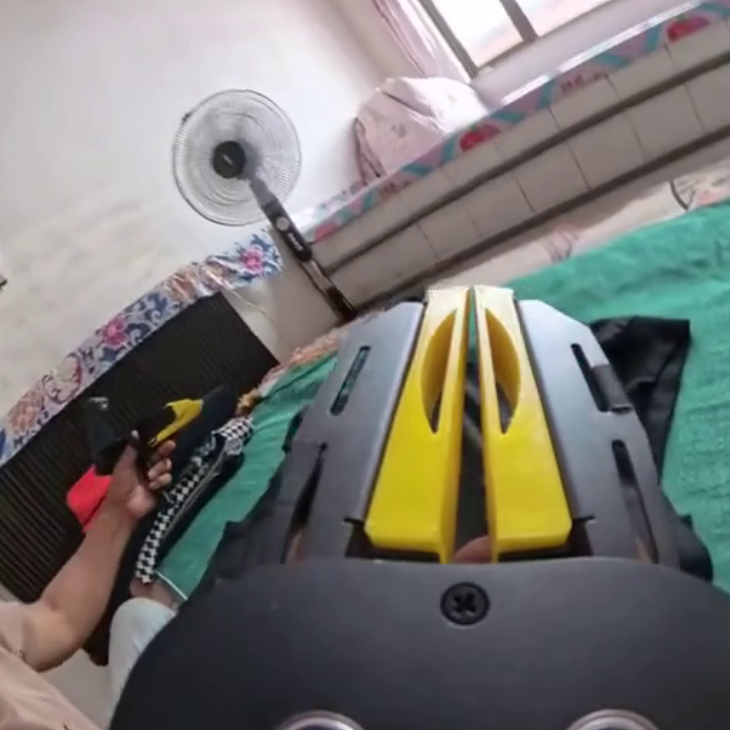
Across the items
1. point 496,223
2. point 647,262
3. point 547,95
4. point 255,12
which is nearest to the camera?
point 647,262

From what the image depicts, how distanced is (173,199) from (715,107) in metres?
3.033

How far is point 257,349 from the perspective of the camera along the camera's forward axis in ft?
7.789

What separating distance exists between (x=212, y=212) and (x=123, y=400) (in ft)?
3.561

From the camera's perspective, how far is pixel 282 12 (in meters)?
3.076

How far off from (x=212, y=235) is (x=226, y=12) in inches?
90.51

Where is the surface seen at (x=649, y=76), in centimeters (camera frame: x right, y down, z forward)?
(118.0, -125.1, 112.4)

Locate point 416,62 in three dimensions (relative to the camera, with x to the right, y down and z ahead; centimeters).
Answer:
(38.4, -321.6, 349.0)

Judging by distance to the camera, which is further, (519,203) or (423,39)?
(423,39)

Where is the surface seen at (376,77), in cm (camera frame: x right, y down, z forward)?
(-3.6, -316.5, 377.0)

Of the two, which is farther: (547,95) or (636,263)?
(547,95)

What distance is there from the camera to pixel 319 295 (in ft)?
8.847

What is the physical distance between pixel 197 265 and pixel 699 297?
234.1cm

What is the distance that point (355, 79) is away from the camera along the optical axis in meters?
3.562

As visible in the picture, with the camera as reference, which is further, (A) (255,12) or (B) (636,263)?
(A) (255,12)

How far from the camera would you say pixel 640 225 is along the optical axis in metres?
0.891

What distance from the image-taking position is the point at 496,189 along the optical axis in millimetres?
1837

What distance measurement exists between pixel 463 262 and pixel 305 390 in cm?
115.3

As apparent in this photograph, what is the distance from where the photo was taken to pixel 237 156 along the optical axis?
1921 millimetres

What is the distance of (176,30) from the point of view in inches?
93.72

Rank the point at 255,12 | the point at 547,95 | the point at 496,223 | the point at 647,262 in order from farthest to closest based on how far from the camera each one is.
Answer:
the point at 255,12
the point at 496,223
the point at 547,95
the point at 647,262

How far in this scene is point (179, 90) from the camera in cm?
239.3

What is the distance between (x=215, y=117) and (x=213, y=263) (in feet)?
2.678
